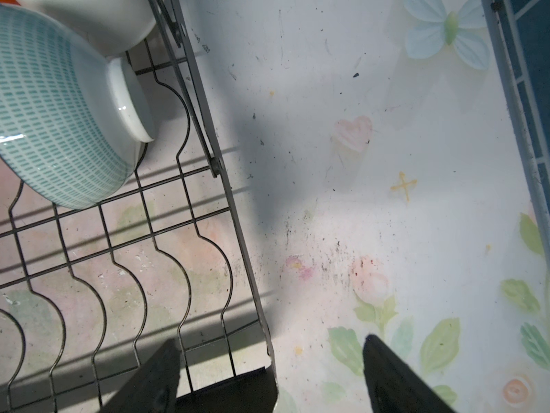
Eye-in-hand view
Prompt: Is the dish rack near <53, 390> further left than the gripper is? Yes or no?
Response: yes

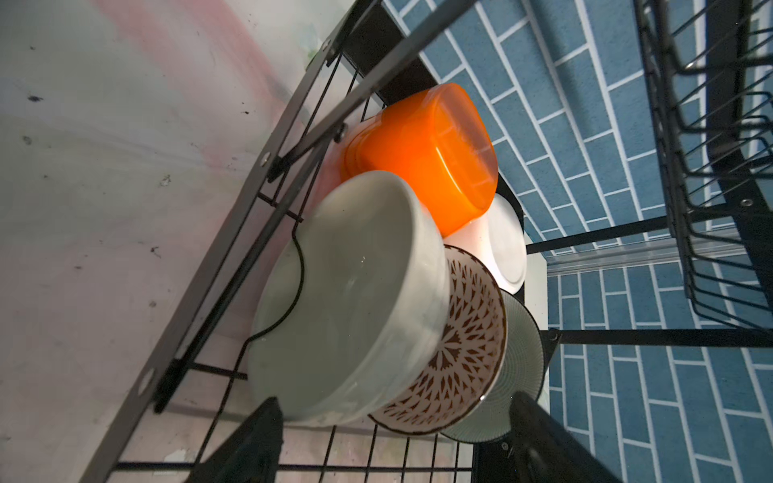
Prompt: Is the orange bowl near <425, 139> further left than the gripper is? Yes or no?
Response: no

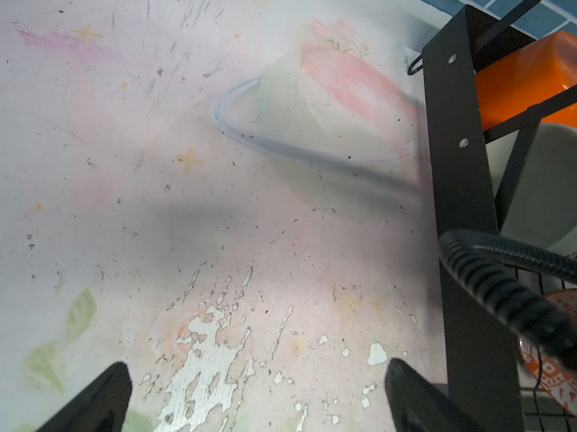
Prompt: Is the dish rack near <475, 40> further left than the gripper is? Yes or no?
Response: no

